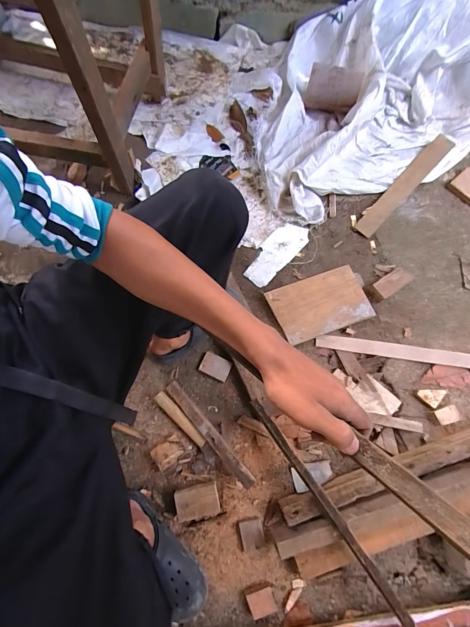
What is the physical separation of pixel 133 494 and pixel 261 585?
0.348 m

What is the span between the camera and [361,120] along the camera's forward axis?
0.926m

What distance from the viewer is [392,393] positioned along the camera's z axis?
0.835 m

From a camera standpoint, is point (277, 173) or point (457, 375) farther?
point (277, 173)

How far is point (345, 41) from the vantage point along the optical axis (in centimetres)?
105.8

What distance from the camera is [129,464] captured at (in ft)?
2.389

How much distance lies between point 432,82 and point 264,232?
777 mm

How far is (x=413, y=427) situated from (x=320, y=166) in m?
0.767

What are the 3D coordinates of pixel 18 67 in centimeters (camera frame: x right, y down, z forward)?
(-75.9, -85.5, 102.0)

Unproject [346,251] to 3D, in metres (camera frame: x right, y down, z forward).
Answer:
(0.342, -0.191, 0.962)

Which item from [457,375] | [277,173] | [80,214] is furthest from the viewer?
[277,173]

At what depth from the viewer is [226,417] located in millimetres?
784

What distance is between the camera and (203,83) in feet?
3.695

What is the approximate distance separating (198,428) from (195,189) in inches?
22.39

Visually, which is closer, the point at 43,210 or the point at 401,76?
the point at 43,210

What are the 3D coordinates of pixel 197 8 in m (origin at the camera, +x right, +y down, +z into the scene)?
(-0.140, -1.091, 1.092)

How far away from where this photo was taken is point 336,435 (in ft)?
0.859

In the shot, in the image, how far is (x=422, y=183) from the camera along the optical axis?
3.376ft

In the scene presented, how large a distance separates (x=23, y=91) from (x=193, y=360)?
1.142 m

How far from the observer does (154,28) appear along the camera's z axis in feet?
2.720

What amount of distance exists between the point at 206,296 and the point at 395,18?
4.358 feet

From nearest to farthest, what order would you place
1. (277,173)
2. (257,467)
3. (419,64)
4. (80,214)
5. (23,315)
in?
(80,214) < (23,315) < (257,467) < (277,173) < (419,64)

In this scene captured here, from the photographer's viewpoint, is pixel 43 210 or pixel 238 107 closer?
pixel 43 210
